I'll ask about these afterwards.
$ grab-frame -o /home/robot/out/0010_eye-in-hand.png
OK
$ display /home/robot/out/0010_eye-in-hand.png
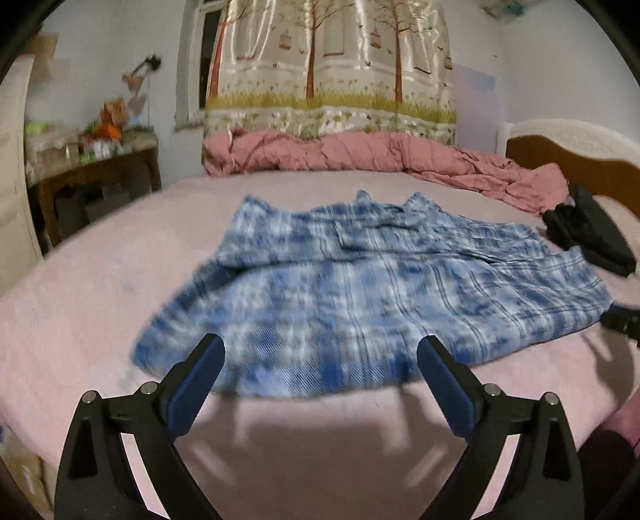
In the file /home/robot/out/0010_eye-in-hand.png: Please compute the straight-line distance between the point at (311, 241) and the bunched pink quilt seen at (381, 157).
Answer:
Roughly 939 mm.
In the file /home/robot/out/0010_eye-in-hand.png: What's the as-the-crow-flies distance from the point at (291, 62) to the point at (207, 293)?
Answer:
Roughly 1471 mm.
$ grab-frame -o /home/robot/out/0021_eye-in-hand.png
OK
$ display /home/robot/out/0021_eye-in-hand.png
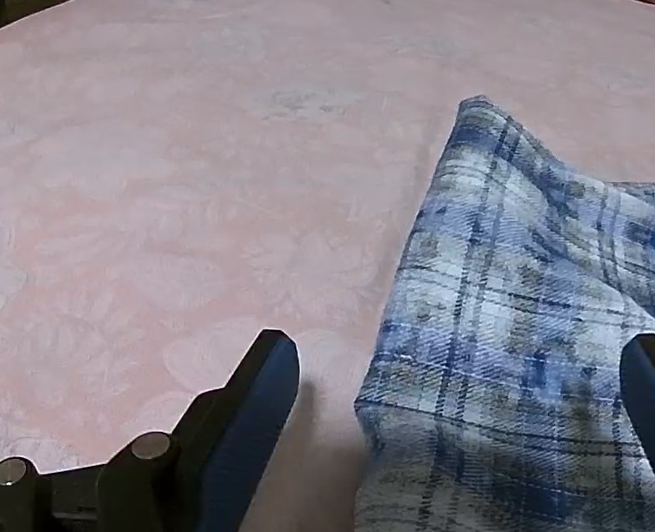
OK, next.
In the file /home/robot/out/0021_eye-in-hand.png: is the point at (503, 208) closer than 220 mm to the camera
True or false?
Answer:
True.
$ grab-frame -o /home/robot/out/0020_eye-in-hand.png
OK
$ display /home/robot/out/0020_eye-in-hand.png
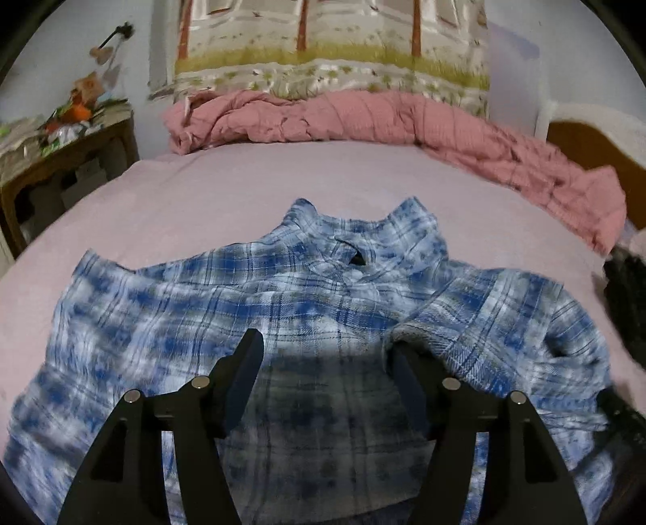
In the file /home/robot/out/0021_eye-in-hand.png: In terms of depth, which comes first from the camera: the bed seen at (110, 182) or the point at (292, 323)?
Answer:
The point at (292, 323).
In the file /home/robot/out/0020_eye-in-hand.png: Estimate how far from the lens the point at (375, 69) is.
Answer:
Roughly 745 mm.
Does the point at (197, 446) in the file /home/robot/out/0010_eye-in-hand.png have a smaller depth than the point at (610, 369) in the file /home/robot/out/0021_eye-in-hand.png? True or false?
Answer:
True.
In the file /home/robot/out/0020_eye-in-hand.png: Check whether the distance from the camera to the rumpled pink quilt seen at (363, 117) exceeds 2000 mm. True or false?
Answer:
False.
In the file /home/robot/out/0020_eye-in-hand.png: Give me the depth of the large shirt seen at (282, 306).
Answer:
Roughly 189 mm.
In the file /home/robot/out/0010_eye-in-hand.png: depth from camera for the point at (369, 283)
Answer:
Roughly 211 mm.
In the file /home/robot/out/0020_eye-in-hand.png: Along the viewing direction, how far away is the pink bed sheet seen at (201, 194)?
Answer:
Roughly 406 mm.
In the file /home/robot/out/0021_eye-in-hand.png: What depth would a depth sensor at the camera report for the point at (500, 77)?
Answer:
Roughly 371 mm.
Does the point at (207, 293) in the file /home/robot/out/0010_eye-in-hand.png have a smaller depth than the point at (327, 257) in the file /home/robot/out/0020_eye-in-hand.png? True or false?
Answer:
True.
